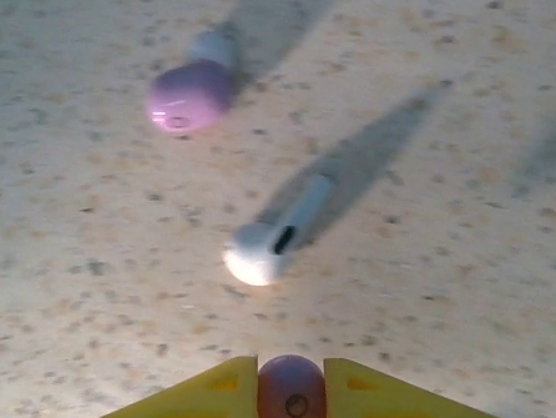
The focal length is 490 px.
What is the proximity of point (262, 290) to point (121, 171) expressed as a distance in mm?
50

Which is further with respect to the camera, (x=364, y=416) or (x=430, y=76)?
(x=430, y=76)

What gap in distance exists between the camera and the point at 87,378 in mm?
138

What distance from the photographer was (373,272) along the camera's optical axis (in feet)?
0.411

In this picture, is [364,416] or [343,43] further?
[343,43]

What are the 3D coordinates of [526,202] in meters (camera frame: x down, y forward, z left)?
(-0.002, 0.119, -0.062)

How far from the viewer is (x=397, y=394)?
74 mm

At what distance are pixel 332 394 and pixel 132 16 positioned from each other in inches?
4.36

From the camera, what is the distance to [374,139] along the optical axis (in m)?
0.124

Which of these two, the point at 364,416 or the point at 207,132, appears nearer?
the point at 364,416

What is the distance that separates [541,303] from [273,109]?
0.274 ft

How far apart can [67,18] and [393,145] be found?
9.6 cm

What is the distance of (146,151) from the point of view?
0.133 m

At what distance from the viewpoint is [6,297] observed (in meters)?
0.141

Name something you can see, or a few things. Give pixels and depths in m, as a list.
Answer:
- lilac bud [188,96]: 0.117 m
- small rounded pink earbud [292,414]: 0.085 m
- speckled beige table [35,212]: 0.139 m
- white stemmed bud [266,250]: 0.115 m

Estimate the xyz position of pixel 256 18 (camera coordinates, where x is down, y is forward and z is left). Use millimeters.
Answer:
(-50, 128, 6)

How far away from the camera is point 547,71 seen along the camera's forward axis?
11.8cm

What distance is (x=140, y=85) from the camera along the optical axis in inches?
5.25
